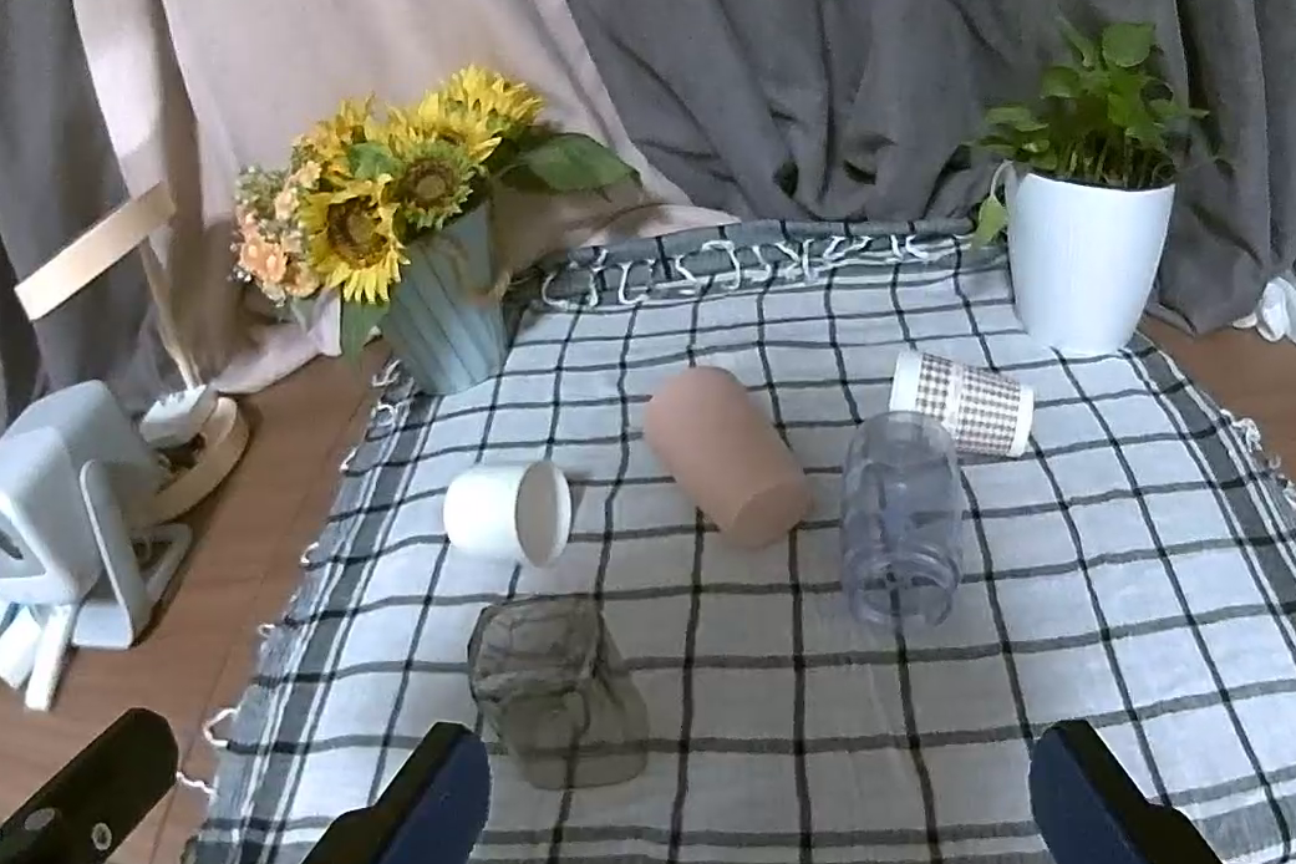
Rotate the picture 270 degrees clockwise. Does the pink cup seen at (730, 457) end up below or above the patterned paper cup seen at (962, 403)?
below
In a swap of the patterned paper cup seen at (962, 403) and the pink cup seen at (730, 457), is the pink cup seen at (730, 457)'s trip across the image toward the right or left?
right
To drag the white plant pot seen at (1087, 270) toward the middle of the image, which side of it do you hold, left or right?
left
